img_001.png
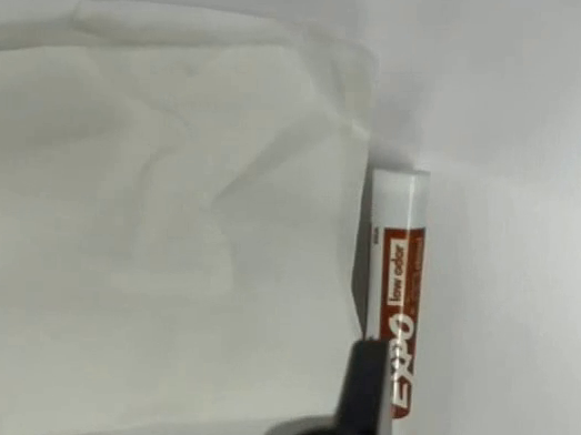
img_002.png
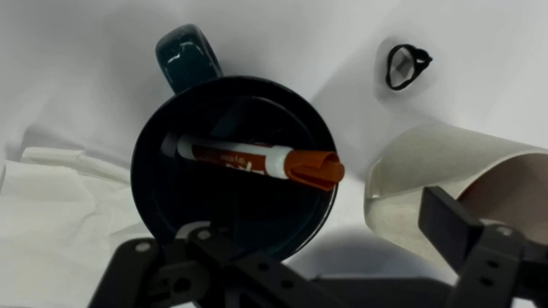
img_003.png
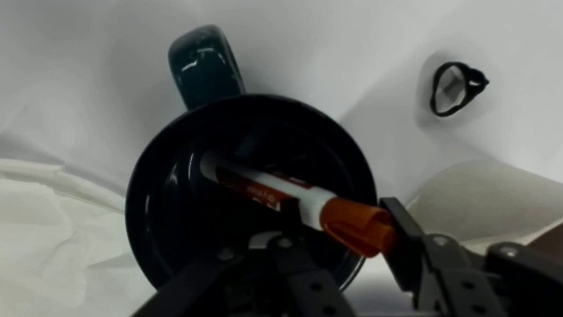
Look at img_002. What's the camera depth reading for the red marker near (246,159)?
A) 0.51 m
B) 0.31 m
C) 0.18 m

C

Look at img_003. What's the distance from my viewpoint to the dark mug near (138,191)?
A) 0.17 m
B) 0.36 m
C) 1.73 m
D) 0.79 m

A

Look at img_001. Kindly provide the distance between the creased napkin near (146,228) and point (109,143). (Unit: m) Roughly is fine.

0.03 m.

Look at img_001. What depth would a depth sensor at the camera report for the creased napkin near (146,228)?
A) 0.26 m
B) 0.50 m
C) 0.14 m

A

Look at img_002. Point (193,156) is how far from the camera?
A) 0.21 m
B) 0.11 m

A

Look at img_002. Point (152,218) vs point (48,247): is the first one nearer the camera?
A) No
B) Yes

B

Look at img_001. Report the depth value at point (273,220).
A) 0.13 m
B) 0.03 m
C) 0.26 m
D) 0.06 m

C

